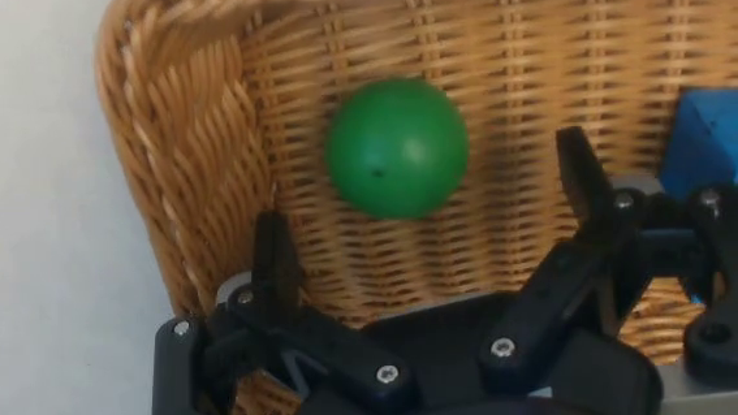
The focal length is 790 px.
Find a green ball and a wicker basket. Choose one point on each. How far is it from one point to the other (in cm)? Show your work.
Green ball: at (398, 147), depth ≈ 24.2 cm
Wicker basket: at (185, 165), depth ≈ 23.7 cm
Gap across the image ≈ 6.5 cm
Depth gap = 24.2 - 23.7 = 0.5 cm
Straight-line distance = sqrt(gap across the image^2 + depth gap^2) = sqrt(6.5^2 + 0.5^2) = 6.5 cm
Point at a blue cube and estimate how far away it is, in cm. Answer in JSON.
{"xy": [702, 141], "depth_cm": 24.3}
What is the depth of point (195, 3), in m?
0.194
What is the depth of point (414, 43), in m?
0.253
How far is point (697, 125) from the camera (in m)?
0.246
